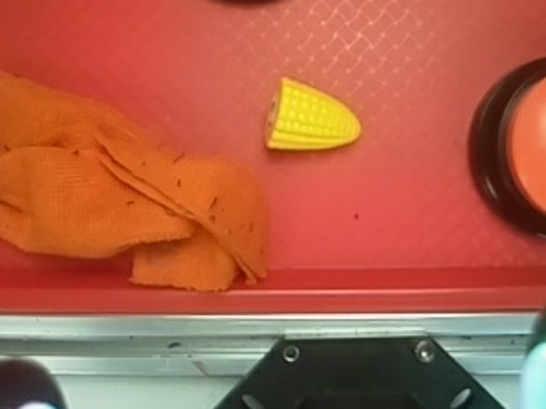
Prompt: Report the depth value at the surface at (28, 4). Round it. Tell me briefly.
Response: Its depth is about 29 cm.

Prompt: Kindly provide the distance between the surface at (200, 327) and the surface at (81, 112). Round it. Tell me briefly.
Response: Approximately 11 cm.

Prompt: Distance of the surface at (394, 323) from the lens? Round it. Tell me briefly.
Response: Looks like 28 cm.

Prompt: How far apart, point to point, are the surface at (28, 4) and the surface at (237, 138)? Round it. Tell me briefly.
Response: About 12 cm, straight-line.

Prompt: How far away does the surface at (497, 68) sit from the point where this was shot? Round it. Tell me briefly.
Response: The camera is 28 cm from the surface at (497, 68).

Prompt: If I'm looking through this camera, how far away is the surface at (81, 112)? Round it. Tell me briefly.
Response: It's about 27 cm away.

